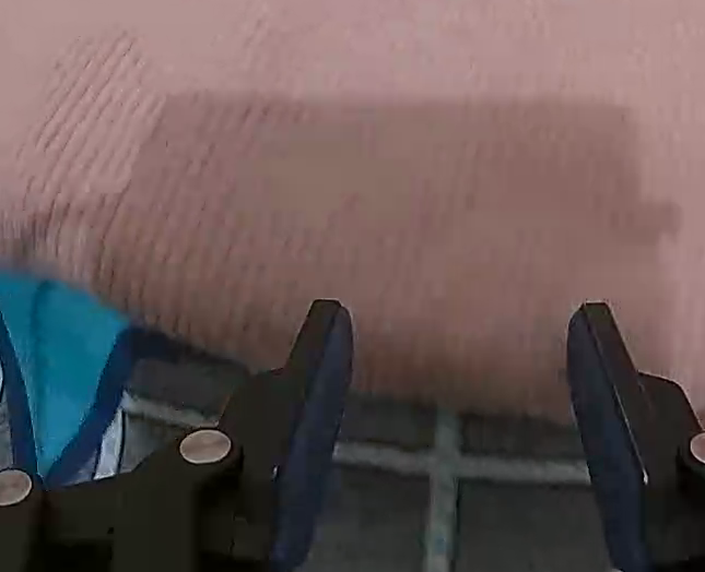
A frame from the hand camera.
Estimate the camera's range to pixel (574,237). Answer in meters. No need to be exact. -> 0.12m.
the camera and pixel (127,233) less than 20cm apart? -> Yes.
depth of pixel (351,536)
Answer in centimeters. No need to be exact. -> 14cm.
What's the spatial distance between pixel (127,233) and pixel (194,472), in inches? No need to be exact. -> 3in.
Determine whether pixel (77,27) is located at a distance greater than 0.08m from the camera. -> Yes.
